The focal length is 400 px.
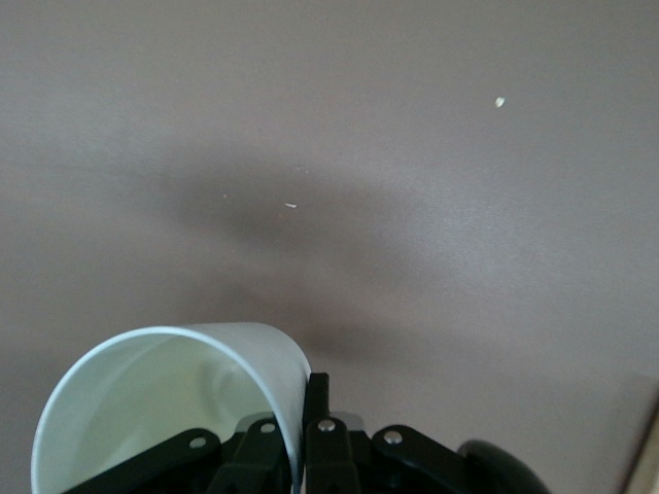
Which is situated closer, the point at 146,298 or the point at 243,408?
the point at 243,408

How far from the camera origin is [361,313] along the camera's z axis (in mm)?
229

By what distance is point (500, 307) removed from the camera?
222 millimetres

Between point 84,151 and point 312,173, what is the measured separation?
138 millimetres

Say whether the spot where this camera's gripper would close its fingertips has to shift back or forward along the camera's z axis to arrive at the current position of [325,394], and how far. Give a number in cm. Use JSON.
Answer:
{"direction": "back", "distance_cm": 2.2}

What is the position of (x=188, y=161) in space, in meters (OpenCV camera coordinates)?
(-0.083, -0.051, 0.232)

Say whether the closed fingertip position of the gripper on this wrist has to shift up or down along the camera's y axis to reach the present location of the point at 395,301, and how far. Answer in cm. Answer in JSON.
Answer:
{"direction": "up", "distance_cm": 3.0}

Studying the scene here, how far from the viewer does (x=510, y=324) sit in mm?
222

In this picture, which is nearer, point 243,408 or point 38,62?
point 243,408

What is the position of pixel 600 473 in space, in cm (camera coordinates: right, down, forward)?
(15.2, 12.7, 22.3)

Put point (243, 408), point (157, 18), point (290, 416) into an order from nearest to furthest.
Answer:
1. point (290, 416)
2. point (243, 408)
3. point (157, 18)

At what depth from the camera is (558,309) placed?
0.219m

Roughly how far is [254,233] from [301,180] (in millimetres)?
40

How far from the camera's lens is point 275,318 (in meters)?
0.234

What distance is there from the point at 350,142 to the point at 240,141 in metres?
0.063

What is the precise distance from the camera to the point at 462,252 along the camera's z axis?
22.2 cm

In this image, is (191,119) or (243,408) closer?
(243,408)

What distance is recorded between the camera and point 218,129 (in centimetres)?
22.9

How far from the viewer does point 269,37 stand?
8.77 inches

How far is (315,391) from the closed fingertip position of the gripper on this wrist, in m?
0.023

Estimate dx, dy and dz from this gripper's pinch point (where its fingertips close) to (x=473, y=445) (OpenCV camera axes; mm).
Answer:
(72, 25, 7)

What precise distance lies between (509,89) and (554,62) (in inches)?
1.06

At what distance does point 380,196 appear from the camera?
0.734ft

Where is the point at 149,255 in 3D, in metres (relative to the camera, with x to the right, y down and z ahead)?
(-0.109, 0.004, 0.237)

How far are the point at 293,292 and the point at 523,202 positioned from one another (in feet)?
0.451

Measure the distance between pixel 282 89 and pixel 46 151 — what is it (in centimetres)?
14.9

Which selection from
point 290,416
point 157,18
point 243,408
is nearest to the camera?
point 290,416
